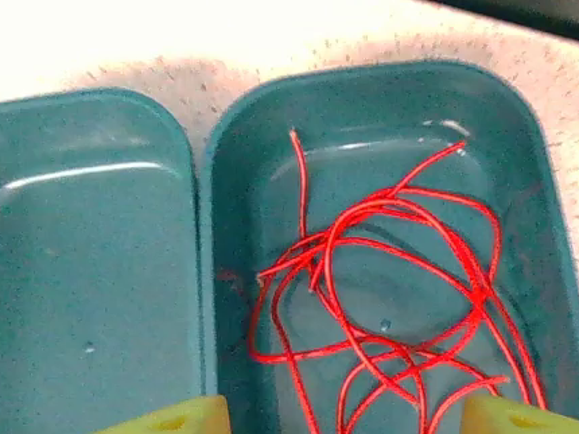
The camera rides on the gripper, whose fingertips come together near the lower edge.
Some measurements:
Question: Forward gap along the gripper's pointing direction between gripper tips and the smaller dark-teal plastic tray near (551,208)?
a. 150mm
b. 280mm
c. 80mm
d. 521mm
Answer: a

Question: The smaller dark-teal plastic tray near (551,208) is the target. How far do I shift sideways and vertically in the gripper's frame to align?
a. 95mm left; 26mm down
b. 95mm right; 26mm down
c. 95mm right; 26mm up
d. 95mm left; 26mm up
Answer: b

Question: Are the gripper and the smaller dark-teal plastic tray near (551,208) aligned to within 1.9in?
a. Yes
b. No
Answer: b

